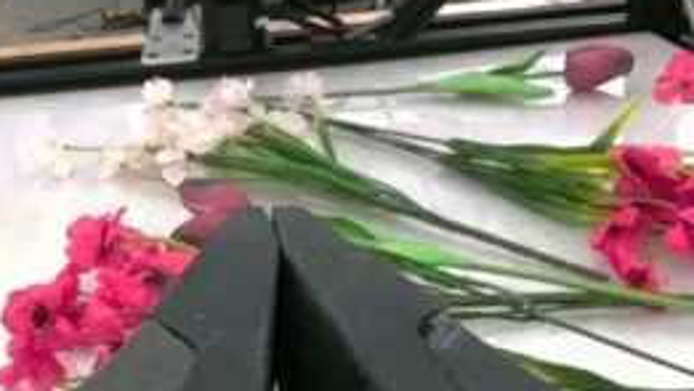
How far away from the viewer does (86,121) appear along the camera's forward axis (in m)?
0.678

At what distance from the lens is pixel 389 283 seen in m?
0.086

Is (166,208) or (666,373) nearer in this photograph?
(666,373)

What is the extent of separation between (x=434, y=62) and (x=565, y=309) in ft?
1.248

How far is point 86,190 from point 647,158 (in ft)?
1.106

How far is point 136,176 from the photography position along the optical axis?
58.0cm

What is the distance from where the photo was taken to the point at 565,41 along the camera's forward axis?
0.819m

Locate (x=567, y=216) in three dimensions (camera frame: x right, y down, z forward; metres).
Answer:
(0.118, 0.010, 0.505)

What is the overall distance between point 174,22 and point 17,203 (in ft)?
1.026

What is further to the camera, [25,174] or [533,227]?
[25,174]

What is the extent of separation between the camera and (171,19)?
0.808 meters

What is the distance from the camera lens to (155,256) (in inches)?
16.33

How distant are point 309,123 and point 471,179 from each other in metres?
0.146

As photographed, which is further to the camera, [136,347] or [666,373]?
[666,373]

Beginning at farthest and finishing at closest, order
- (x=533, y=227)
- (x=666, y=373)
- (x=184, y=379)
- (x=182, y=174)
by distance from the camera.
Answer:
(x=182, y=174) → (x=533, y=227) → (x=666, y=373) → (x=184, y=379)

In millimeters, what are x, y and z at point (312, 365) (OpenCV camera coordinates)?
(-4, 17, 89)

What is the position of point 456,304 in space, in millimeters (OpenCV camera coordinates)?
(49, 50, 431)

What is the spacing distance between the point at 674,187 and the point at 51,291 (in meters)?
0.311

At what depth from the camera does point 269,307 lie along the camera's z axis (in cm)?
8.0

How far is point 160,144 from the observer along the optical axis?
588mm

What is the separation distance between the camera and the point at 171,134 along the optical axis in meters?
0.589

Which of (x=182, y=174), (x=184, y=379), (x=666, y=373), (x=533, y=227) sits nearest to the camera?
(x=184, y=379)

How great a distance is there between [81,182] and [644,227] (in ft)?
1.136
